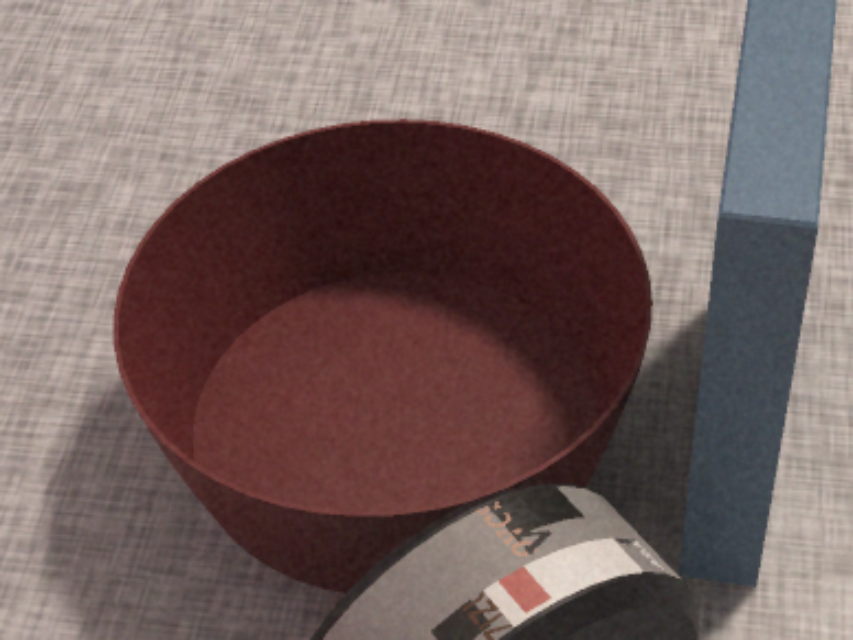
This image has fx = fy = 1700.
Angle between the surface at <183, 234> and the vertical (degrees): 10°
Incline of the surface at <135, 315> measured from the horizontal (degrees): 80°
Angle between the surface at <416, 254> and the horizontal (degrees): 75°
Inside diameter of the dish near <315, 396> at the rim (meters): 0.13 metres
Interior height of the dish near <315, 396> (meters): 0.05 metres
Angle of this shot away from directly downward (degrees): 42°
